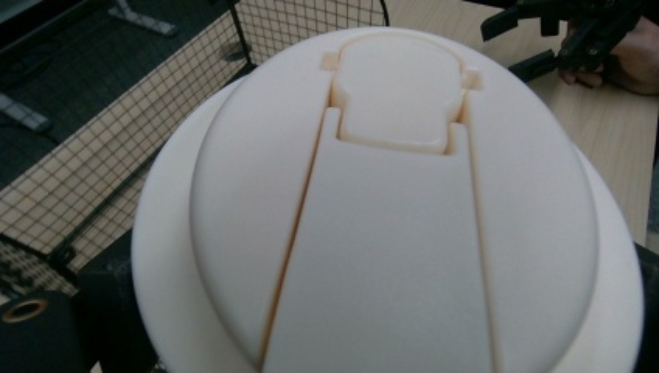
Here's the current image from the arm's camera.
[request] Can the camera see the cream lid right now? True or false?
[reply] true
